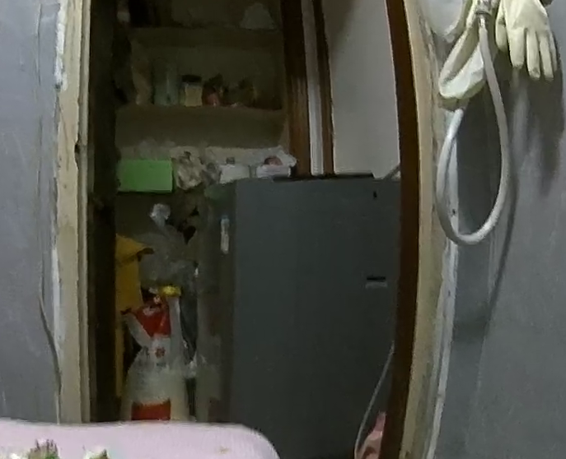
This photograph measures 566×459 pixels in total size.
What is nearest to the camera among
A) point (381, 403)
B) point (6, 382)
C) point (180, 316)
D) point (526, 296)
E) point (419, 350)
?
point (6, 382)

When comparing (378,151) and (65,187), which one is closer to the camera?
(65,187)

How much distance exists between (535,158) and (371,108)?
0.872 meters

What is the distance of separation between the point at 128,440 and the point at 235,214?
32.84 inches

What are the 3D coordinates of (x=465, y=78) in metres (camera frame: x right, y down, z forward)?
(0.347, -0.284, 0.867)

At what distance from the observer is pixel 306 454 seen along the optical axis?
1304 mm

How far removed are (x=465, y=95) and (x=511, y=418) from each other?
0.596 metres

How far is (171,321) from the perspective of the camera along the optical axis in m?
1.751

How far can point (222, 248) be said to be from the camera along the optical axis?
1362 millimetres

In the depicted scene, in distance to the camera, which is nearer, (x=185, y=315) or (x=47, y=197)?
(x=47, y=197)

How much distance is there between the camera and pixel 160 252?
1.826 meters

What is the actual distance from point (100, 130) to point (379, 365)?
1.147m

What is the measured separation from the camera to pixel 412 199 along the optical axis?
41.77 inches

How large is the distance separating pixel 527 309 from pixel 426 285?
223 mm

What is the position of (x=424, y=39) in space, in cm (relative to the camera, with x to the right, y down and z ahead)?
(31.8, -40.9, 100.3)

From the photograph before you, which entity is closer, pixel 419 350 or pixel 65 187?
pixel 65 187

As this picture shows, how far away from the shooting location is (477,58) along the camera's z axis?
33.94 inches

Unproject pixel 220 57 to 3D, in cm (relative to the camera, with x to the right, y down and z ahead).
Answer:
(-24.4, -77.9, 219.1)

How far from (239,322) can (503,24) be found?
2.988 ft

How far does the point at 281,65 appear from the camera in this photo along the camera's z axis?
222.6 cm

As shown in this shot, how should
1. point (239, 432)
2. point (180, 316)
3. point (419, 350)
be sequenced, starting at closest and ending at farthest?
point (239, 432), point (419, 350), point (180, 316)

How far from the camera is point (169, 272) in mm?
1831

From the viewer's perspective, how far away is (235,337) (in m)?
1.236
